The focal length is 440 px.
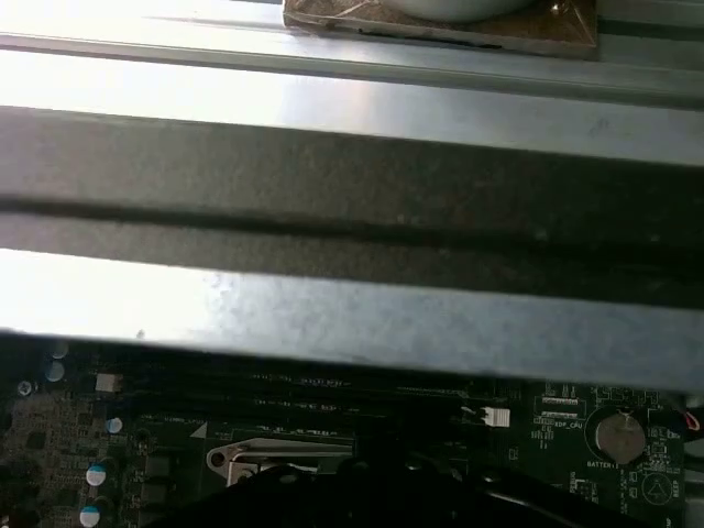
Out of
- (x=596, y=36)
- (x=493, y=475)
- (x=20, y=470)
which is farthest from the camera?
(x=596, y=36)

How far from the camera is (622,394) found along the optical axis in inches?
7.00

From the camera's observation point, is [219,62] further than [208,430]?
Yes

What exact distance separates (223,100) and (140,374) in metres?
0.138

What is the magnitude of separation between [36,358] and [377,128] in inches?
7.27

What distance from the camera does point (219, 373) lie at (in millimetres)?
179

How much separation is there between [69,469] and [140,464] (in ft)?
0.094

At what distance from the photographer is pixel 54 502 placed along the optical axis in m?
0.172

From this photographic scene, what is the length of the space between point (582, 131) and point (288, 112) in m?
0.149

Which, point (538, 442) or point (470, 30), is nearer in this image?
point (538, 442)

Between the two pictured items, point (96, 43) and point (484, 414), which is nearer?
point (484, 414)

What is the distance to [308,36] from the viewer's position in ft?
0.740

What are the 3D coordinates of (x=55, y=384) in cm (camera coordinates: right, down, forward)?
(-12.1, 4.8, 17.8)

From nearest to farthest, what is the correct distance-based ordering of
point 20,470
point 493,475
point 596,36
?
1. point 493,475
2. point 20,470
3. point 596,36

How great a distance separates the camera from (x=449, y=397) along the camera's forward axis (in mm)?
177

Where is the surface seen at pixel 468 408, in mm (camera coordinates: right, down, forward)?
(48, 56, 175)

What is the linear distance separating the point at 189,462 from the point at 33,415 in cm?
6.7

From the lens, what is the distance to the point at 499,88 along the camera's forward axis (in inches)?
8.78

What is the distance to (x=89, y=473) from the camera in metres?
0.165

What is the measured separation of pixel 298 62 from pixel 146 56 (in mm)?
81

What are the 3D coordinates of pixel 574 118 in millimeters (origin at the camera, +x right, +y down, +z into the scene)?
(115, -77, 220)

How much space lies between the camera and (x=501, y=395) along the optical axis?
0.178 meters

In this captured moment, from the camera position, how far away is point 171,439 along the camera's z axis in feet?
0.576
